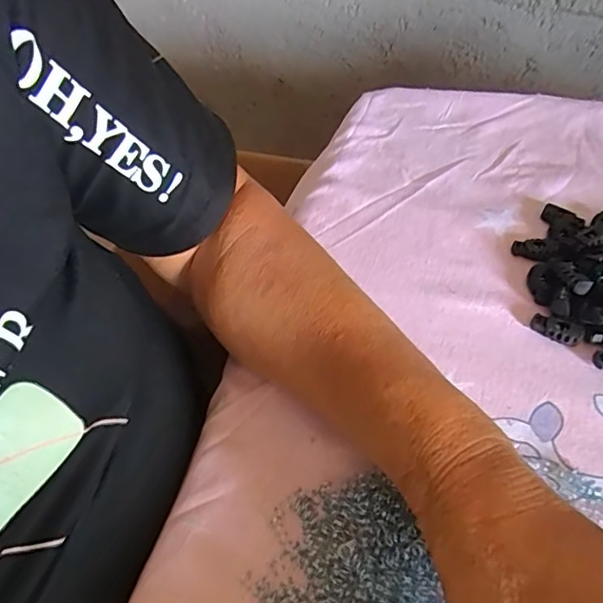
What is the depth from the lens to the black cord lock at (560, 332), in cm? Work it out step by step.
Edge pixels: (531, 319), (583, 339)
Physical size across the line of sight ≈ 3.4 cm
Size in the image = √((583 - 531)² + (339 - 319)²) = 56 px
Focal length ≈ 530 px
Depth = focal length · physical size / size in the image = 530 · 3.4 / 56 = 32.2 cm
